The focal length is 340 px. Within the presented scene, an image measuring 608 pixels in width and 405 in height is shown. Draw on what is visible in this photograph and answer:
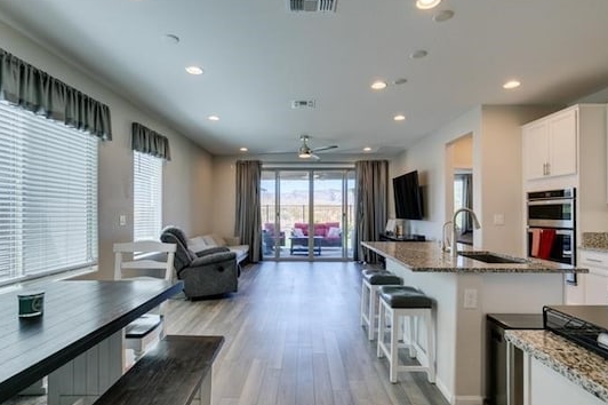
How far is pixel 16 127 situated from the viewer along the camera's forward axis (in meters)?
2.80

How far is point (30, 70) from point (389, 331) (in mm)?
4099

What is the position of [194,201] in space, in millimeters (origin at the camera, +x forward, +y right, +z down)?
(7243, -2343, -7)

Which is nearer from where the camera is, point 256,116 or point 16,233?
point 16,233

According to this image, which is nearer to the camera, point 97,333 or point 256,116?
point 97,333

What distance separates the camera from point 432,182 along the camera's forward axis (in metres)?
6.30

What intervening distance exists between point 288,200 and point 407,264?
648 centimetres

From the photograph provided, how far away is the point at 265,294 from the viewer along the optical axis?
5260 mm

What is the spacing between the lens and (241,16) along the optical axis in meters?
2.47

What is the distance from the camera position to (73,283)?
7.22ft

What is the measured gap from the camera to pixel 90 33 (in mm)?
2743

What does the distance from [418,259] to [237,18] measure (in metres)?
2.27

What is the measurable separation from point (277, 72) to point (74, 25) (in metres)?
1.73

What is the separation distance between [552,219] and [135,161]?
5.41 metres

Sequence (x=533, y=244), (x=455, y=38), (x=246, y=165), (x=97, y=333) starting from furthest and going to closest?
(x=246, y=165), (x=533, y=244), (x=455, y=38), (x=97, y=333)

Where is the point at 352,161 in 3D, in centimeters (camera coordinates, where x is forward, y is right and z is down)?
(872, 125, -104)

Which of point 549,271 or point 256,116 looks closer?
point 549,271

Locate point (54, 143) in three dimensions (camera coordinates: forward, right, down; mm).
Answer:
(3215, -2372, -556)

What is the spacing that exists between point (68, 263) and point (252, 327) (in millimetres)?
1983

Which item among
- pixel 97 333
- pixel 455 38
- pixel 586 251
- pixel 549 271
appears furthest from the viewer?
pixel 586 251

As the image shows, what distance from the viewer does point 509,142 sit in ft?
15.0

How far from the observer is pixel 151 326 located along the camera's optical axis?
2428mm

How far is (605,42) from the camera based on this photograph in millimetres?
2884
